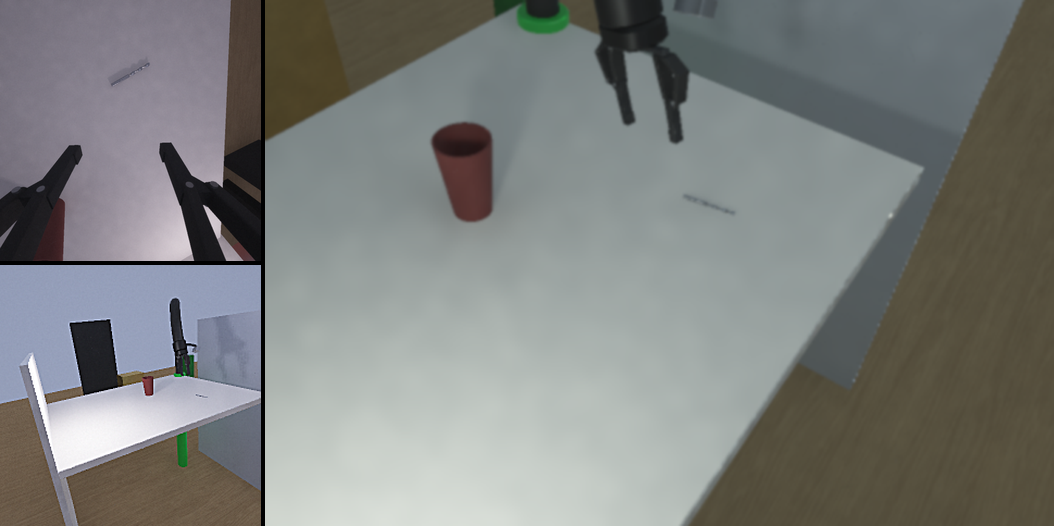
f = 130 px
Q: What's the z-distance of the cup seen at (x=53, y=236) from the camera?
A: 20.8 cm
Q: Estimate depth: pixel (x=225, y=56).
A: 26.4 cm
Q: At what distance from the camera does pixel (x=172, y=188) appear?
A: 37.3 cm
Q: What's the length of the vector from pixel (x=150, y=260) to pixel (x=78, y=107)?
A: 60.9 cm
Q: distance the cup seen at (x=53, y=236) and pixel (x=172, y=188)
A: 28.8 cm
